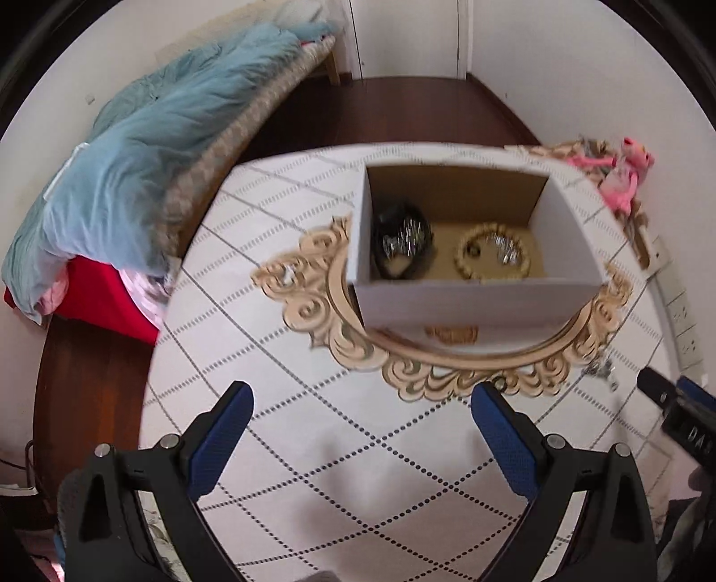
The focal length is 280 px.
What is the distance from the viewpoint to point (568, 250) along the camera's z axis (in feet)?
0.593

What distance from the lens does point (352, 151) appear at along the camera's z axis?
0.342 metres

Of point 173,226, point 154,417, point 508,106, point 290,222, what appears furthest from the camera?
point 508,106

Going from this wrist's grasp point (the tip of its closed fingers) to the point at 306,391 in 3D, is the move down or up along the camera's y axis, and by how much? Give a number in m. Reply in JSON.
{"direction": "down", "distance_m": 0.032}

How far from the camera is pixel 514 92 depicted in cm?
101.5

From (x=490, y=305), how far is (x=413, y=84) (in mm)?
2181

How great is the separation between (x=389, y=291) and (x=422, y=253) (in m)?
0.088

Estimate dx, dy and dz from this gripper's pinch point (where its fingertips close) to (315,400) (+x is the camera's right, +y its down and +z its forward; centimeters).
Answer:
(-3.4, 3.7, 6.6)

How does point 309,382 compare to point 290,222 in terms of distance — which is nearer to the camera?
point 309,382

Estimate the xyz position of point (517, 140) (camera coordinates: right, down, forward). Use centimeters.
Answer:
(82.8, -86.8, 108.4)

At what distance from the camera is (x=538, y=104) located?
0.832m

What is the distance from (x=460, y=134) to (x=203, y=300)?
1382 mm

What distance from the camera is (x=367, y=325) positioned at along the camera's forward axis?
209 mm

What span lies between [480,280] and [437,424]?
0.416 feet

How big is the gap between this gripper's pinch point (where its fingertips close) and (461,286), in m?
0.075

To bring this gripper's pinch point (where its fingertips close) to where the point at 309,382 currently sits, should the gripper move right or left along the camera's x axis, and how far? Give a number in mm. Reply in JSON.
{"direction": "left", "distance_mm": 39}

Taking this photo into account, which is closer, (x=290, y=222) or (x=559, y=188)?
(x=559, y=188)

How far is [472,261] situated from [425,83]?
2143 millimetres

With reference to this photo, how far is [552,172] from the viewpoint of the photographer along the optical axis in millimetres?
293

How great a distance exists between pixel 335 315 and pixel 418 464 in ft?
0.440

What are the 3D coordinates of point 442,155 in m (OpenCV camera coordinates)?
(0.110, -0.201, 0.319)

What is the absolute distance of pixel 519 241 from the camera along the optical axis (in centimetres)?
23.3

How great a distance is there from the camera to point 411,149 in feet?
1.087

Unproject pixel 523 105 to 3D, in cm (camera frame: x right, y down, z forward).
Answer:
(86.8, -105.5, 97.4)

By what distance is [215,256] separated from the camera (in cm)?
27.9

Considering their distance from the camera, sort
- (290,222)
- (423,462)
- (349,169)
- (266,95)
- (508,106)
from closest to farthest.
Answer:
1. (423,462)
2. (290,222)
3. (349,169)
4. (266,95)
5. (508,106)

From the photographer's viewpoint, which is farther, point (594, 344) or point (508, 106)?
point (508, 106)
